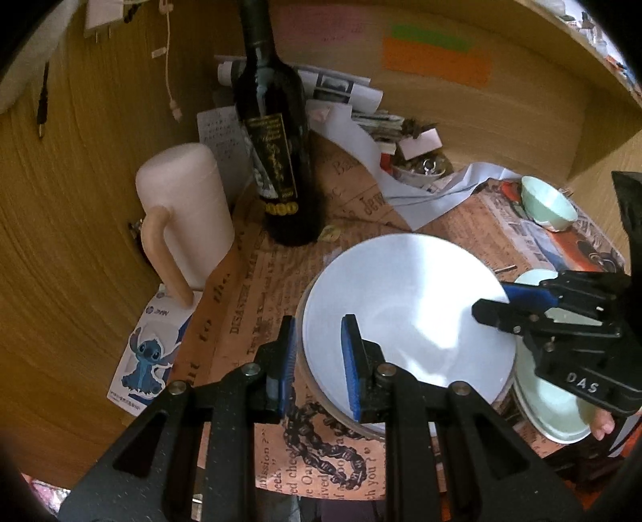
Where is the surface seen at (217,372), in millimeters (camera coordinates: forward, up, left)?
(187, -98, 91)

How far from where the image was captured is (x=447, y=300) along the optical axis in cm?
16.5

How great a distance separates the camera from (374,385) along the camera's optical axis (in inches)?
2.92

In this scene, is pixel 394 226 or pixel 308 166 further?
pixel 394 226

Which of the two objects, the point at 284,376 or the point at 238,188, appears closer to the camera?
the point at 284,376

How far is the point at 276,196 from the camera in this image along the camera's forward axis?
0.838 feet

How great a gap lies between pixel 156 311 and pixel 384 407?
231mm

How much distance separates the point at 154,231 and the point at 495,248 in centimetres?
38.8

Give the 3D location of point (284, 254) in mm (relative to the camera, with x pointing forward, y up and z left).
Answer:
(303, 7, 44)

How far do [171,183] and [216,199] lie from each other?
0.051 m

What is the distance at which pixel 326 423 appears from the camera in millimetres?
151

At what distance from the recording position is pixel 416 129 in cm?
33.0

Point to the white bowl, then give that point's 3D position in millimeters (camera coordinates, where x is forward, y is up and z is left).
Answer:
(405,309), at (170, -36, -62)

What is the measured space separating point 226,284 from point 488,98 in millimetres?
540

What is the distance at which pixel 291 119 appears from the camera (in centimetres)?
20.7

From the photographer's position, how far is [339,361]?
14.2 centimetres

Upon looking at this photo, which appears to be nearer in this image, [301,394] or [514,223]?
[301,394]

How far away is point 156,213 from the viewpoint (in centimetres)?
15.8
